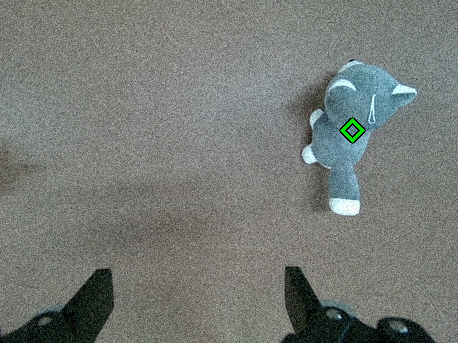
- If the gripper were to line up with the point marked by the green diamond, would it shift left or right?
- Right.
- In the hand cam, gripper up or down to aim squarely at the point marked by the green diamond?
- Up.
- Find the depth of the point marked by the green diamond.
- 49.6 centimeters.
